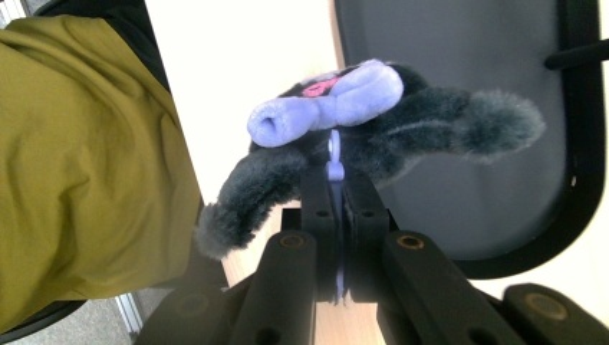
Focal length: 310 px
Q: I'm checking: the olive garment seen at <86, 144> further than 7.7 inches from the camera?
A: Yes
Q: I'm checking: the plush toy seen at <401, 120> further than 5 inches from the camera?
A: No
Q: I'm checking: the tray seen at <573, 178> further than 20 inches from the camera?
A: No
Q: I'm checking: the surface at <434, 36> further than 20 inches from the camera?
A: No
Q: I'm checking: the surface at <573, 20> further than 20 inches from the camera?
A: No
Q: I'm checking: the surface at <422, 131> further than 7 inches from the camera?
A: No
